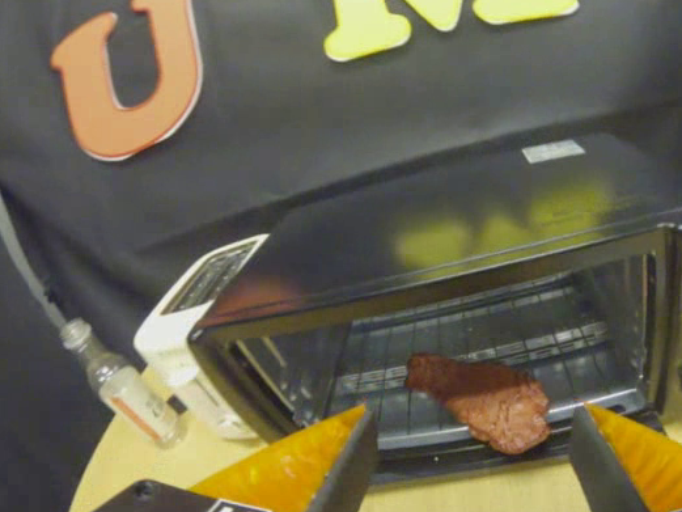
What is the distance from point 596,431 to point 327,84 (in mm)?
534

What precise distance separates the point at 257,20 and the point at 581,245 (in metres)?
0.551

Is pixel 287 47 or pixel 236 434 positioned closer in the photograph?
pixel 236 434

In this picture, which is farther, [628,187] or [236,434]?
[236,434]

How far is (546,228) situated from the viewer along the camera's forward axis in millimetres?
197

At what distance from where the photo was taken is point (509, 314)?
0.371m

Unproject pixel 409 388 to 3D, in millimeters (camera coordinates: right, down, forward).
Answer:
(50, 123, 324)

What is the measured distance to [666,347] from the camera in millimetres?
186

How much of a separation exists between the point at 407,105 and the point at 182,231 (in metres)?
0.387

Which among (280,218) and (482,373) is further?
(280,218)

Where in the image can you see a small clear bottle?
(122, 388)

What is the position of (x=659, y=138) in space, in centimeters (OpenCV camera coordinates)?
(43.7, -20.0, 45.1)

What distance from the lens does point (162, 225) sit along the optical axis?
2.024ft

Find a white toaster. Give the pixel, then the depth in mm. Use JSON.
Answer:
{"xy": [195, 297], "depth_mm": 385}

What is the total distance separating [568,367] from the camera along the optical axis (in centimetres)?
28.2

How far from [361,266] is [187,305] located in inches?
8.46

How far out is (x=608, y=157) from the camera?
265 mm

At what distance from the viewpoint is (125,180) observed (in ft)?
1.965

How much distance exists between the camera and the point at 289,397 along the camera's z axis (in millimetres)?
276
